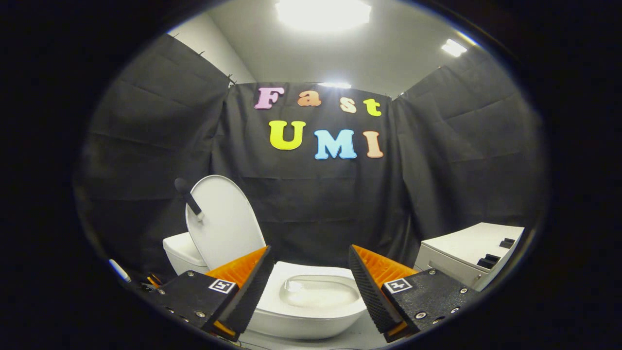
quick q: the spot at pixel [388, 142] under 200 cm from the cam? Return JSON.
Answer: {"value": true}
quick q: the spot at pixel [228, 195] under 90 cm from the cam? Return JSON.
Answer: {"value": true}
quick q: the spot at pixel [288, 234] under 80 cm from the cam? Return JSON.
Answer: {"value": false}
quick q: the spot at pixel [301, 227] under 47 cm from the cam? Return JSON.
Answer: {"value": false}
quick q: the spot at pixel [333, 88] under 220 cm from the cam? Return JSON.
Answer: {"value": true}
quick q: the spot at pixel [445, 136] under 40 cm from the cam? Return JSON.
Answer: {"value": false}
